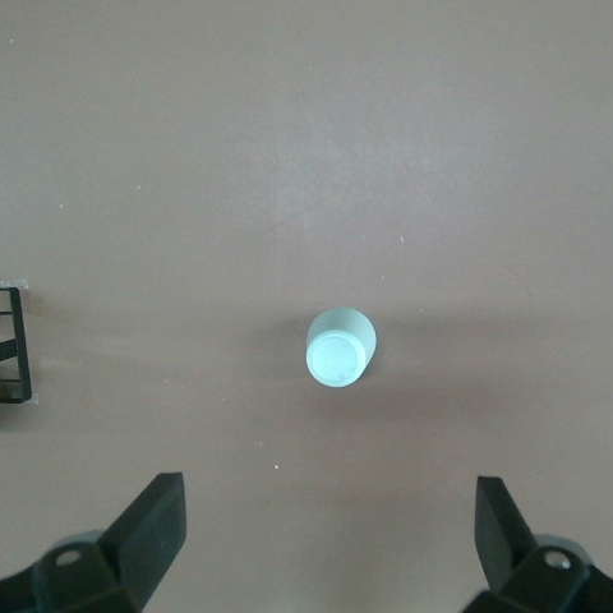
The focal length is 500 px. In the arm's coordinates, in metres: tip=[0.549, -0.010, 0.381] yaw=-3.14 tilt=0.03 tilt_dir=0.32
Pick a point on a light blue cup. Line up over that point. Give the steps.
Light blue cup: pixel (341, 344)
Spot straight below the gripper: (363, 323)
Offset right in the picture ≈ -0.019 m
Offset up in the picture ≈ -0.010 m
Picture right, in the arm's axes = (cos(yaw), sin(yaw)) = (cos(-3.14), sin(-3.14)) = (-1.000, -0.002)
Picture up, in the arm's axes = (-sin(yaw), cos(yaw)) = (0.002, -1.000)
Move = offset right * picture right + offset up * picture up = -0.019 * (-1.000, -0.002) + (-0.010) * (0.002, -1.000) = (0.019, 0.010) m
Goal = tip + move = (0.549, -0.010) + (0.019, 0.010) = (0.568, 0.000) m
Distance to move = sqrt(0.019^2 + 0.010^2) = 0.021 m
Lined up before the move (within 0.02 m)? 0.021 >= 0.02, so no
